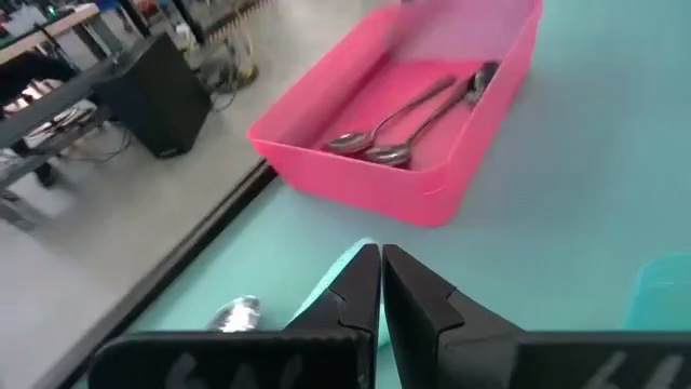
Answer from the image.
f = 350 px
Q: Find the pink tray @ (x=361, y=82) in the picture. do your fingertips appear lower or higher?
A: lower
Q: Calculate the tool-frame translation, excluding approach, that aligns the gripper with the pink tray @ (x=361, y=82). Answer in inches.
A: right 0.1 inches / up 1.6 inches
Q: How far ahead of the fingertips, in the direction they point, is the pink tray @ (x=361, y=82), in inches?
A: 13.7 inches
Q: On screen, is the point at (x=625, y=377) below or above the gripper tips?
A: below
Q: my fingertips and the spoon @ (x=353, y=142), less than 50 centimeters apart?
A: yes
